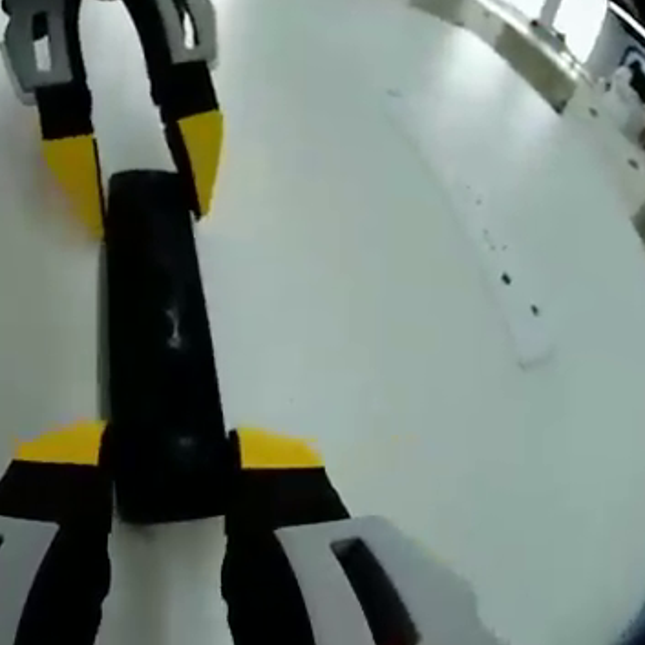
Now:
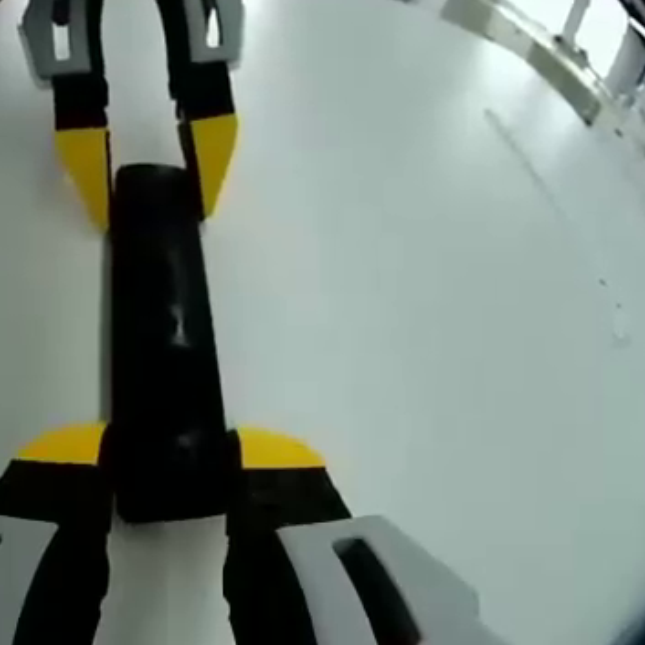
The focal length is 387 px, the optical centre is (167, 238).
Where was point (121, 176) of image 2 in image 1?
moved
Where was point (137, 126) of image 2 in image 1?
out of view
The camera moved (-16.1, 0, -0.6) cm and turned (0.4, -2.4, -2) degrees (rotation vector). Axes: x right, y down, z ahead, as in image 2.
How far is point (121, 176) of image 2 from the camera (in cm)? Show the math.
Match in image 1: it moved, so can't triangulate
Depth by eye: about 18.0 cm
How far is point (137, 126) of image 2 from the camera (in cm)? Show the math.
Match in image 1: out of view, so can't triangulate
Depth by eye: about 22.7 cm
